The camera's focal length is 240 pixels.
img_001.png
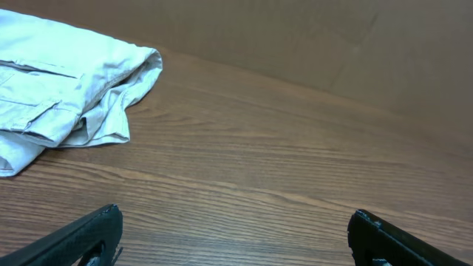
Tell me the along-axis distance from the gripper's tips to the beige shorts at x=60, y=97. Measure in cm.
17.6
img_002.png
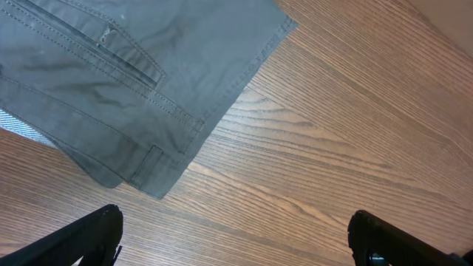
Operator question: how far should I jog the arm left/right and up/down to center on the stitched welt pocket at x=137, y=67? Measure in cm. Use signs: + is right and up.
[-9.6, 2.9]
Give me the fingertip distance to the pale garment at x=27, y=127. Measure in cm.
26.1
